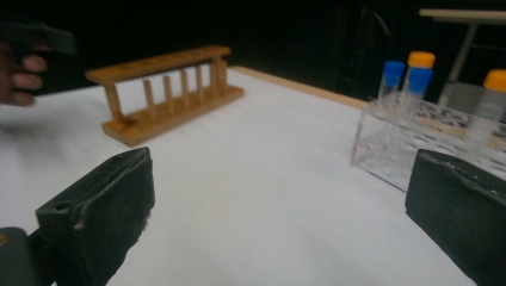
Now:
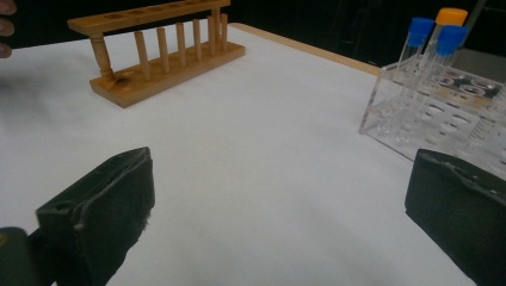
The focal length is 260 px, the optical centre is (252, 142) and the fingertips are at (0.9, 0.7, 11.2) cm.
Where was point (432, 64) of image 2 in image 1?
[408, 100]
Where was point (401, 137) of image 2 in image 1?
[389, 168]
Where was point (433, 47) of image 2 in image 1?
[407, 85]
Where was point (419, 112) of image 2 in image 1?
[404, 144]
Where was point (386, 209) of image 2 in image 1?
[377, 235]
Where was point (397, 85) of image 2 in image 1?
[379, 120]
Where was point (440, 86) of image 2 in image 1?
[419, 120]
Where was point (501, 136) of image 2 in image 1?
[480, 164]
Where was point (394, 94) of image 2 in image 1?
[378, 128]
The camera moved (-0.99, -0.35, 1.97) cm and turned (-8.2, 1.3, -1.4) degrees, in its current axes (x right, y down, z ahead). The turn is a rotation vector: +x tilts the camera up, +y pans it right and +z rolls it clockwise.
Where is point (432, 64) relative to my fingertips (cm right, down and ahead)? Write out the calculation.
Same point in image 1: (408, 100)
Lens distortion: small
With the camera's turn undone = (408, 100) rotated by (8.2, -1.3, 1.4) degrees = (406, 65)
Parallax in x = 406 − 432 = -26 px
Pixels from centre = 406 − 252 = 154 px
Depth = (focal length × move right − pixels from centre × move ahead) / parallax = (260 × (-0.99) − 154 × 1.97) / (-26) = (-257.4 − 303.38) / (-26) = -560.78 / (-26) = 21.6 cm
Right of the camera ≈ 15.1 cm
Down from the camera ≈ -6.6 cm
From the fingertips = (right, down, depth) − fingertips = (15.1, -6.6, 21.6) − (0.9, 0.7, 11.2) = (14.2, -7.3, 10.4) cm
Would closing now pinch that exact spot? no
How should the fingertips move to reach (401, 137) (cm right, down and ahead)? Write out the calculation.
Same point in image 1: (389, 168)
Lens distortion: small
With the camera's turn undone = (389, 168) rotated by (8.2, -1.3, 1.4) degrees = (381, 134)
Parallax in x = 381 − 401 = -20 px
Pixels from centre = 381 − 252 = 129 px
Depth = (focal length × move right − pixels from centre × move ahead) / parallax = (260 × (-0.99) − 129 × 1.97) / (-20) = (-257.4 − 254.13) / (-20) = -511.53 / (-20) = 25.6 cm
Right of the camera = (x − centre x) × depth / focal length = (401 − 252) × 25.6 / 260 = 14.7 cm
Down from the camera = (y − centre y) × depth / focal length = (137 − 142) × 25.6 / 260 = -0.5 cm
From the fingertips = (right, down, depth) − fingertips = (14.7, -0.5, 25.6) − (0.9, 0.7, 11.2) = (13.8, -1.2, 14.4) cm
Would closing now pinch that exact spot? no
